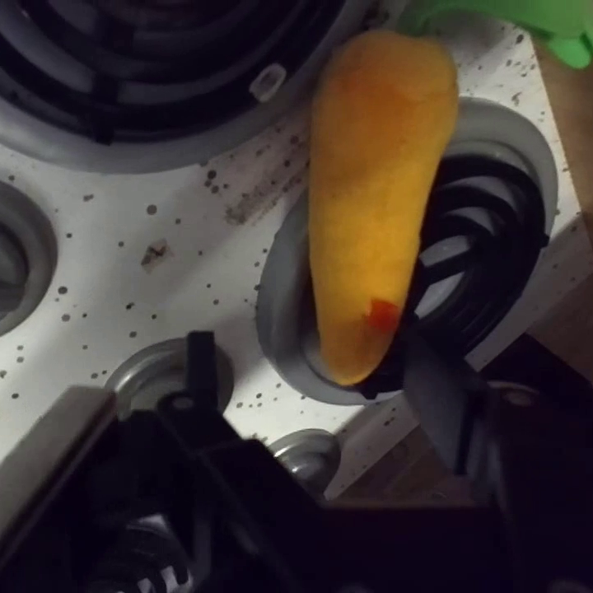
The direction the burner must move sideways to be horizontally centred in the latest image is left.
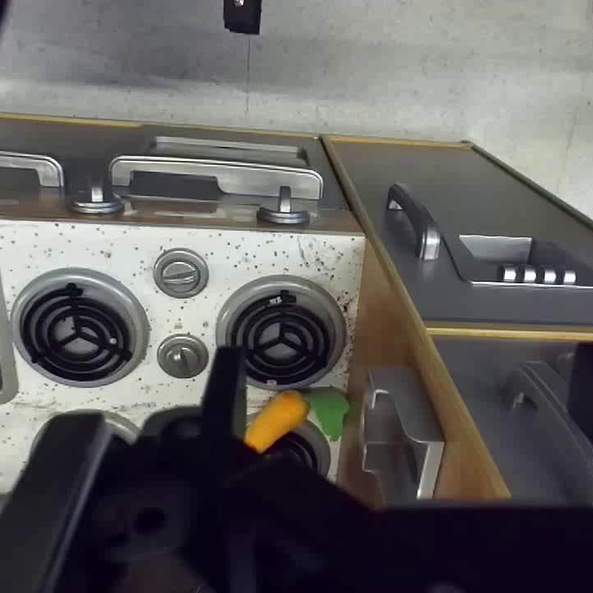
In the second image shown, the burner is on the left.
